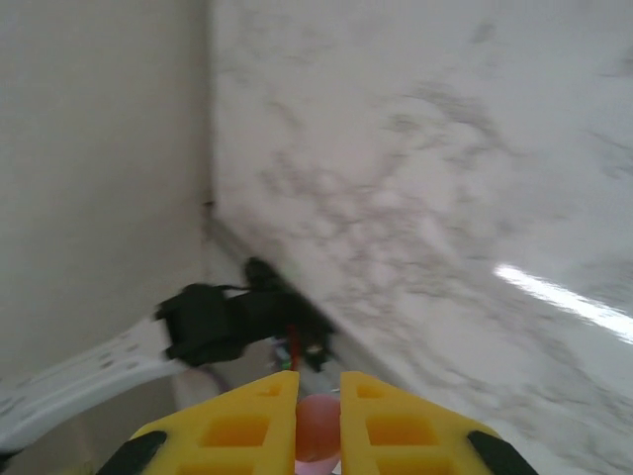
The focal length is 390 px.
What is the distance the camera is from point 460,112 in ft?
0.840

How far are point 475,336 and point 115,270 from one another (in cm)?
62.1

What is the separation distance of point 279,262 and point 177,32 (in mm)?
405

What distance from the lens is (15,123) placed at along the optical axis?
1.740ft

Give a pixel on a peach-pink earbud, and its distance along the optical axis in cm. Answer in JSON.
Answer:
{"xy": [316, 431], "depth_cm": 8.6}

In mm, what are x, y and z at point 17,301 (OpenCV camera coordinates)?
(-473, 96, 611)

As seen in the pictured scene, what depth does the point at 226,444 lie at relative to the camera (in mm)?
72

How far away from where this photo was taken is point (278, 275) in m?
0.520

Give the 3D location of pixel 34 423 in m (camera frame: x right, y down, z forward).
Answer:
(-0.278, 0.180, 0.381)

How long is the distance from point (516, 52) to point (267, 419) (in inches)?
9.38

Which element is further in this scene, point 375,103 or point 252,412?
point 375,103

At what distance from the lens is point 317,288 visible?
17.38 inches

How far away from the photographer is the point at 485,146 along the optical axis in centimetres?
24.6

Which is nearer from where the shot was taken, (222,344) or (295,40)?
(295,40)

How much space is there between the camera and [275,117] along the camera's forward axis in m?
0.461

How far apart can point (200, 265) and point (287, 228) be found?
1.196 ft

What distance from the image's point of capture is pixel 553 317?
0.226 metres

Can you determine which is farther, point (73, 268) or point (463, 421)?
point (73, 268)
